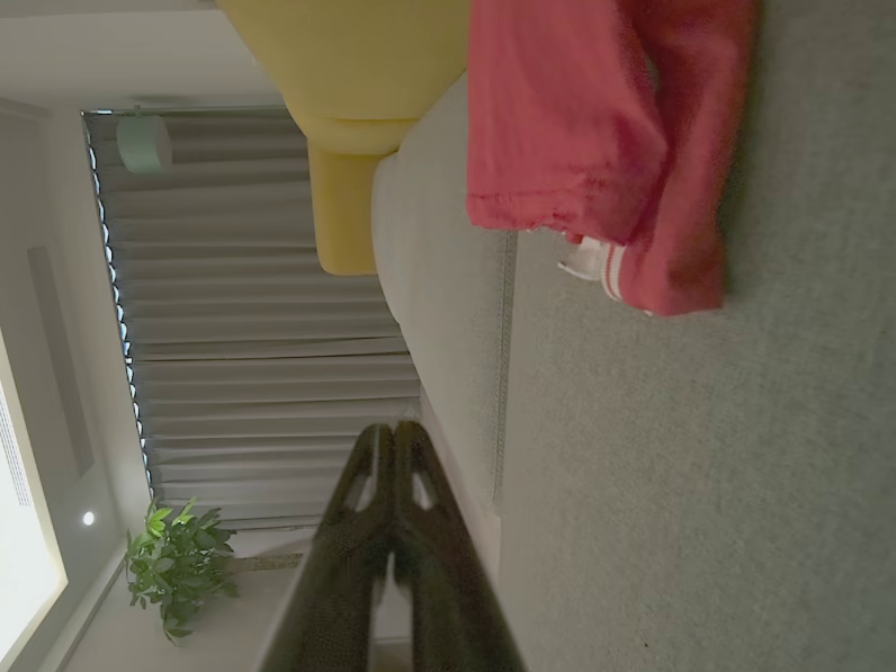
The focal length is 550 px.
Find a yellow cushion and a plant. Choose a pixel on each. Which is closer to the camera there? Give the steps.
Yellow cushion: pixel (345, 11), depth ≈ 57.4 cm
Plant: pixel (179, 552), depth ≈ 334.3 cm
Depths: 57.4 < 334.3
Closer to the camera: yellow cushion
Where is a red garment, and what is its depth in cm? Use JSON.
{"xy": [599, 155], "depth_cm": 17.5}
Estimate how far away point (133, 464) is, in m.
4.058
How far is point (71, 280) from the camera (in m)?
3.590
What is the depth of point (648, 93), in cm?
15.5
